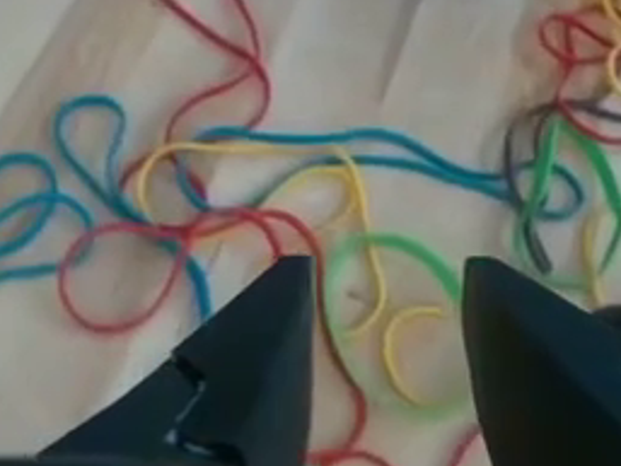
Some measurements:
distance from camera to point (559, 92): 12.5 in
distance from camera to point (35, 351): 9.4 in
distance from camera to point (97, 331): 9.6 in
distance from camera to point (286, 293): 3.6 in
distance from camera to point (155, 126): 10.9 in
